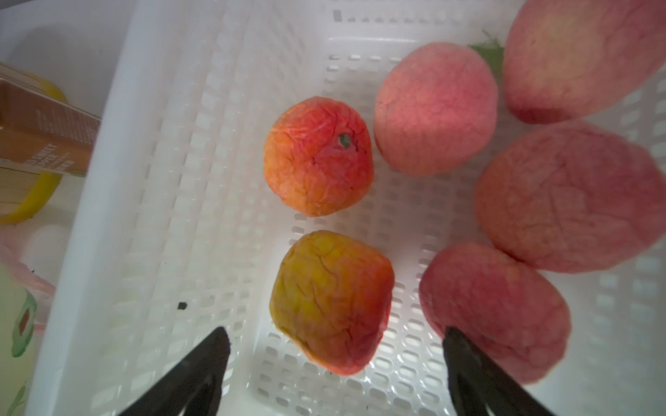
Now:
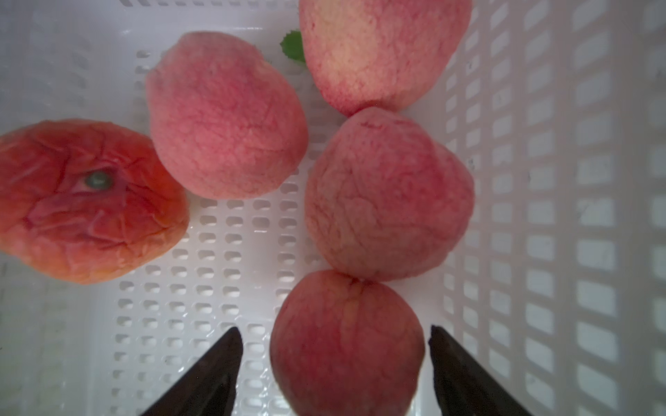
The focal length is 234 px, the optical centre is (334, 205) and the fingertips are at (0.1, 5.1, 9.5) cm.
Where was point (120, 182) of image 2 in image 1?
[354, 145]
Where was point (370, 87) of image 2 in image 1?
[573, 93]
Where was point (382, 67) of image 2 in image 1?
[594, 77]
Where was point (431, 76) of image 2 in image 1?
[628, 90]
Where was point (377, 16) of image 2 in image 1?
[607, 36]
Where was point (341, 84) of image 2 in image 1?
[543, 89]
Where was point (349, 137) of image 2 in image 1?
[563, 138]
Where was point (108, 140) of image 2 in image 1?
[351, 114]
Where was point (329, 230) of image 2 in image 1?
[519, 208]
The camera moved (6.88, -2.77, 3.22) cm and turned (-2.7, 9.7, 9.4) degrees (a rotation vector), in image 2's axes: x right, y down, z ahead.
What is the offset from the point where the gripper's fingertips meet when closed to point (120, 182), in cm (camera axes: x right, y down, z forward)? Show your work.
In image 1: (354, 145)
Lens distortion: small
With the camera's turn undone = (354, 145) rotated by (2.7, -9.7, -9.4) degrees = (303, 134)
Shift in x = 303 - 120 = 183 px
Pixels from centre = 303 - 334 = -31 px
Depth = (focal length * move right - pixels from centre * move ahead) / shift = (234 * 6.88 - (-31) * 3.22) / 183 = (1609.92 - (-99.82)) / 183 = 1709.74 / 183 = 9.3 cm
Right of the camera = (x - centre x) * depth / focal length = (120 - 334) * 9.3 / 234 = -8.5 cm
Down from the camera = (y - centre y) * depth / focal length = (182 - 205) * 9.3 / 234 = -0.9 cm
Offset = (right, down, depth) - fingertips = (-8.5, -0.9, 9.3) - (0.1, 5.1, 9.5) = (-8.6, -6.0, -0.2) cm
Is that point where the fingertips would close? no
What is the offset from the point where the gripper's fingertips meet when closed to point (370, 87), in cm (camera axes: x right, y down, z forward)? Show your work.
In image 1: (573, 93)
Lens distortion: small
With the camera's turn undone = (573, 93) rotated by (2.7, -9.7, -9.4) degrees = (489, 64)
Shift in x = 489 - 370 = 119 px
Pixels from centre = 489 - 334 = 155 px
Depth = (focal length * move right - pixels from centre * move ahead) / shift = (234 * 6.88 - 155 * 3.22) / 119 = (1609.92 - 499.1) / 119 = 1110.82 / 119 = 9.3 cm
Right of the camera ≈ 1.4 cm
Down from the camera ≈ -4.4 cm
Offset = (right, down, depth) - fingertips = (1.4, -4.4, 9.3) - (0.1, 5.1, 9.5) = (1.3, -9.5, -0.2) cm
Is that point where the fingertips would close? no
